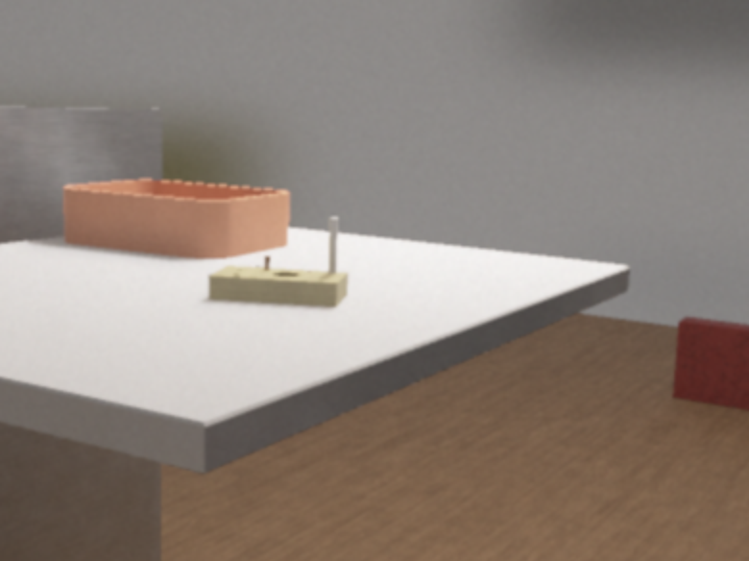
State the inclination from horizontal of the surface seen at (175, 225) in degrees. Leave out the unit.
90
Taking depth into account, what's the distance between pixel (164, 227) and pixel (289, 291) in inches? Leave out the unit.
11.7
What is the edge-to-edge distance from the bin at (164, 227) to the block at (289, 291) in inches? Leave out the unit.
6.7
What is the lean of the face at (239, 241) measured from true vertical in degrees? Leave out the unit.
0
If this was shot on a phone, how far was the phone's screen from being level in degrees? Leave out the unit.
80
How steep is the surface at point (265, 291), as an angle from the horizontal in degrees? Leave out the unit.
90
